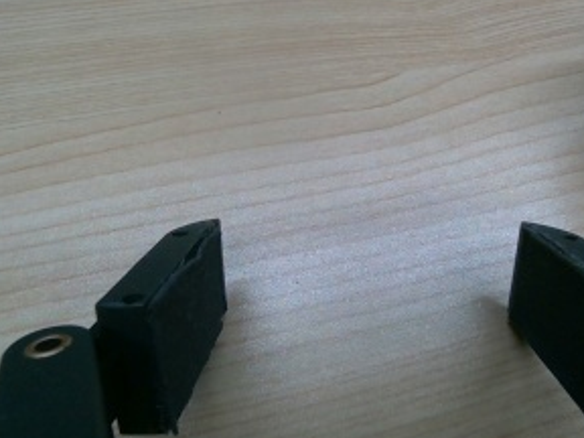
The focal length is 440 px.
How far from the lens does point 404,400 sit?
0.10 metres

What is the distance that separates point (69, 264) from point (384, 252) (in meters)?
0.08

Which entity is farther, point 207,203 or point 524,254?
point 207,203

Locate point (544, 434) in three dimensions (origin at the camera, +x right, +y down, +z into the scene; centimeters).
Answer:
(5.4, 4.6, 8.9)

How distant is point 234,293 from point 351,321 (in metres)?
0.03

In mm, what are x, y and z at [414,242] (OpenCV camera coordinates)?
(33, 6, 114)

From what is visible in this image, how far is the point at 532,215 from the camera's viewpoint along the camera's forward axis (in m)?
0.12

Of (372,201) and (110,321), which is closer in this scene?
(110,321)

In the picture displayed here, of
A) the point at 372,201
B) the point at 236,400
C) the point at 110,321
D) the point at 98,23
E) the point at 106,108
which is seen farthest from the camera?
the point at 98,23

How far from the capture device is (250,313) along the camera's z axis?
108 millimetres

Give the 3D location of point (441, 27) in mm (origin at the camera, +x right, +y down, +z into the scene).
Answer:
(54, -70, 156)

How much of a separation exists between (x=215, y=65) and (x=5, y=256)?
85 mm

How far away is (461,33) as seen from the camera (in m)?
0.15

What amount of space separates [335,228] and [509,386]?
56 mm

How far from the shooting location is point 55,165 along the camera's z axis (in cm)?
13.4

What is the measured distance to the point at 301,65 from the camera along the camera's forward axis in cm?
15.0

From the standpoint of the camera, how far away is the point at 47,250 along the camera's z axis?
4.72 inches

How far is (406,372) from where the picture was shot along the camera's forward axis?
98 mm

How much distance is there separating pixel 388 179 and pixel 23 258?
0.327 feet

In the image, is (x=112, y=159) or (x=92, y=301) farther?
(x=112, y=159)

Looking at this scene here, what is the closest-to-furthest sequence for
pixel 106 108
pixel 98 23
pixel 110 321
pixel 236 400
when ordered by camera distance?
1. pixel 110 321
2. pixel 236 400
3. pixel 106 108
4. pixel 98 23

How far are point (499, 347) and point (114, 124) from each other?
12.6 cm

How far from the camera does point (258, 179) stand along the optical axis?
0.13 meters
